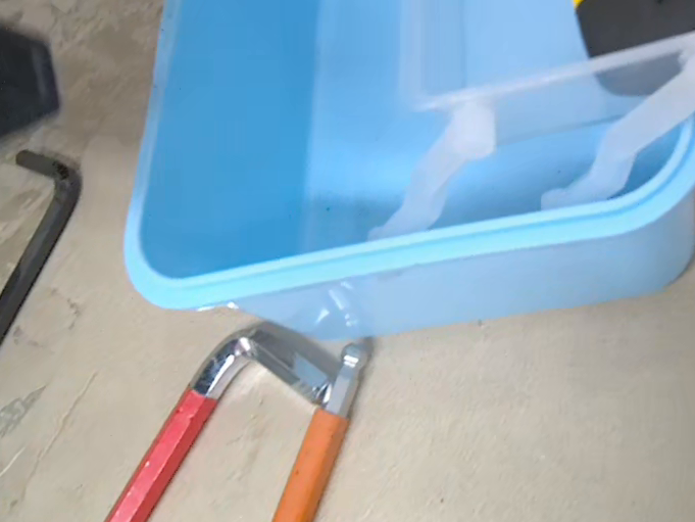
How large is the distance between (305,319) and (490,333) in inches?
2.28

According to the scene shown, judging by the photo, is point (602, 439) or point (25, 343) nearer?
point (602, 439)

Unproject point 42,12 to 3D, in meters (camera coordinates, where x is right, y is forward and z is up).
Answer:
(-0.157, 0.427, 0.127)

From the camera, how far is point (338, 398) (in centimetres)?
23.6

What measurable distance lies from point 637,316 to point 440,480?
77 millimetres

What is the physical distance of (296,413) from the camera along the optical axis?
253mm

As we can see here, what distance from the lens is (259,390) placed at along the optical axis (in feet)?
0.870

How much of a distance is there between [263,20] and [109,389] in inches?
5.75

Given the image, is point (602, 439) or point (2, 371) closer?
point (602, 439)

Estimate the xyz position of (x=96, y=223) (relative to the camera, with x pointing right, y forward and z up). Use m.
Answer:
(-0.103, 0.342, 0.016)

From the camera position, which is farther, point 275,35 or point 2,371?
point 2,371

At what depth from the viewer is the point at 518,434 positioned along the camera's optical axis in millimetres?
207

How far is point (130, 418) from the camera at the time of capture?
0.293 metres

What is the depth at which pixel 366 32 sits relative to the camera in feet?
0.973

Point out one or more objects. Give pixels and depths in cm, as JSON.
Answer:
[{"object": "orange key", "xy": [303, 479], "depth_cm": 23.2}]

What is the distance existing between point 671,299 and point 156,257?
0.478 ft

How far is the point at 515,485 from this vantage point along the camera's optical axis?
203mm

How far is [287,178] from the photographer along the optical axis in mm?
267
